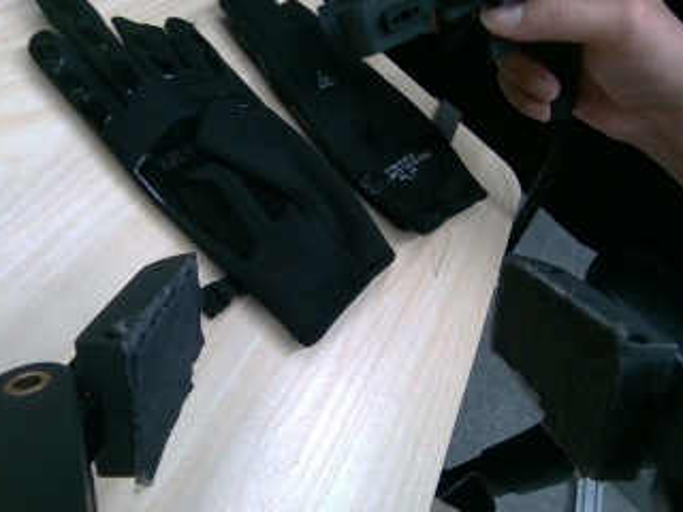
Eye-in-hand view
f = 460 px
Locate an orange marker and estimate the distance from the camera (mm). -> Orange marker not found
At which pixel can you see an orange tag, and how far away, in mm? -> Not in view
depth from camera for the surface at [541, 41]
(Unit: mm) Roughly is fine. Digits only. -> 251
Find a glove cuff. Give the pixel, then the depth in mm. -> [325, 289], 214 mm
